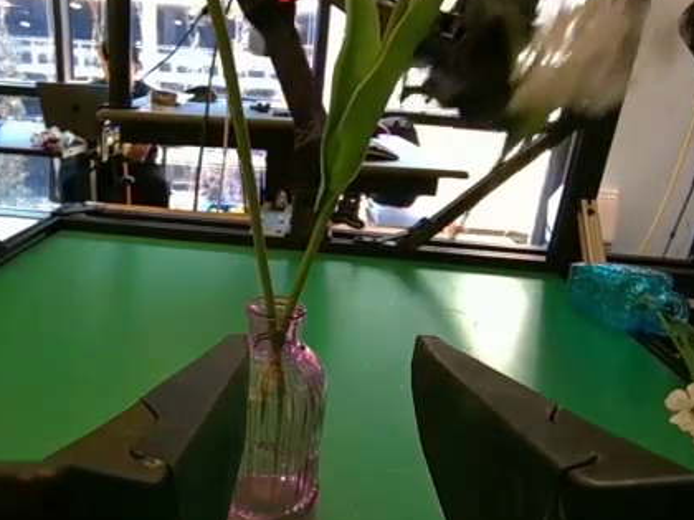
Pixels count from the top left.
Q1. what's the in-plane offset to the vase at column 275, row 492 from the tool tip's line
(Unit: millimeters) No need to be exact.
A1. 16 left and 139 down

Q2. Compute the distance along the gripper's forward axis from the finger tips to the vase at column 275, row 492. (Unit: millimeters) No need to be exact.
A2. 111

